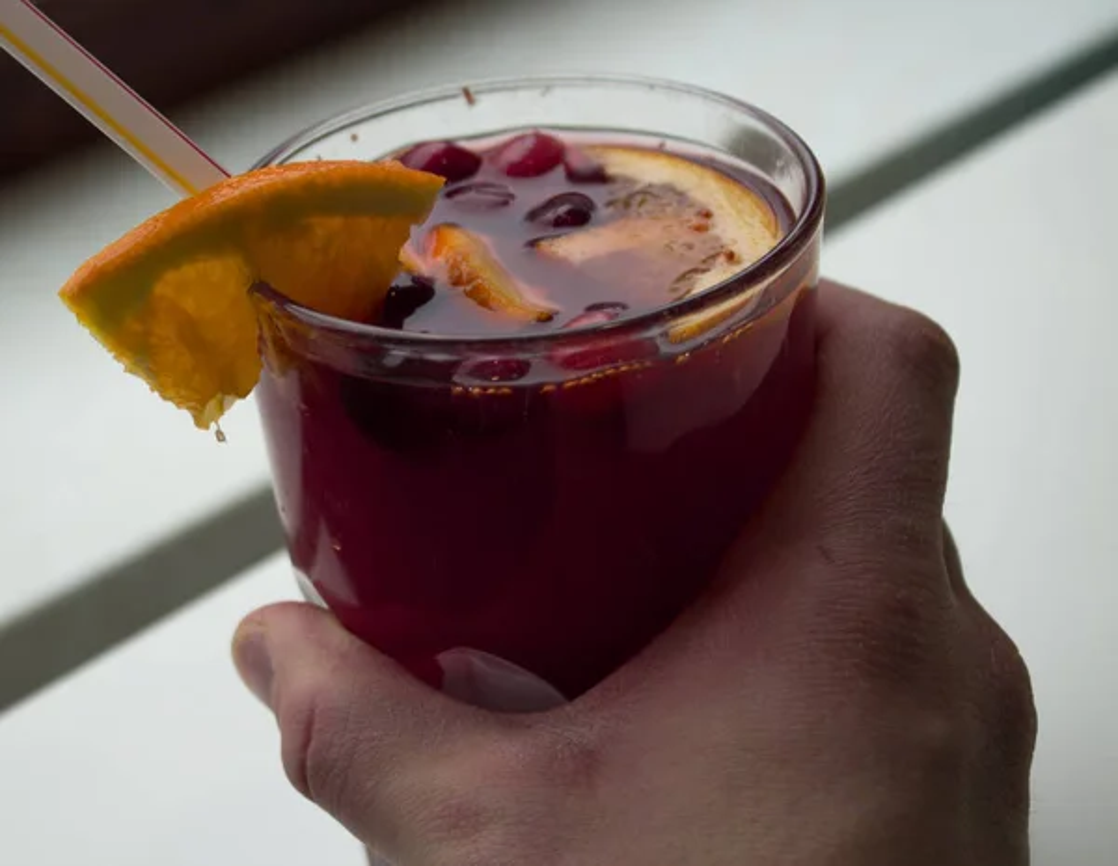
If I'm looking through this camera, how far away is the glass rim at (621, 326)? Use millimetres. roughly 287 millimetres
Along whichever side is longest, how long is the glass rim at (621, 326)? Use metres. roughly 0.080 metres
